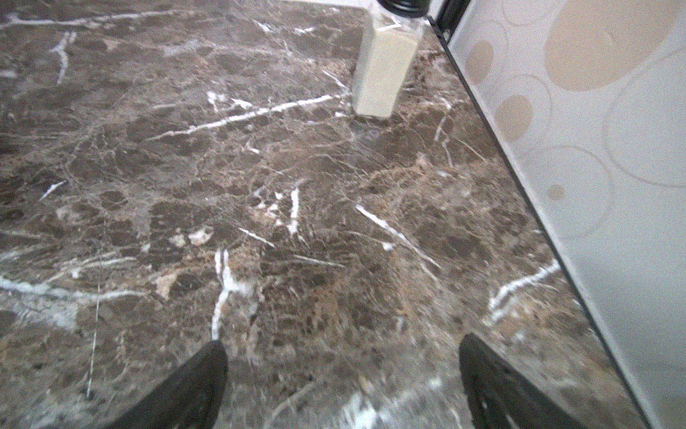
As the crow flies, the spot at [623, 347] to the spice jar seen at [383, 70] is 34.3 cm.
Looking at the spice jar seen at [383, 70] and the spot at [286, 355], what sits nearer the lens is the spot at [286, 355].
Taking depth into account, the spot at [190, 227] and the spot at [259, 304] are 7.5 cm apart.
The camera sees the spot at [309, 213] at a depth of 20.0 cm.
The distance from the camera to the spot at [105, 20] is 25.2 cm.
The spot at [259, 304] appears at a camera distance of 16.5 cm.
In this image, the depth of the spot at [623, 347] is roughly 23.8 cm.
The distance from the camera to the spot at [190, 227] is 17.8 cm.
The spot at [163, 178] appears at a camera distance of 19.0 cm.
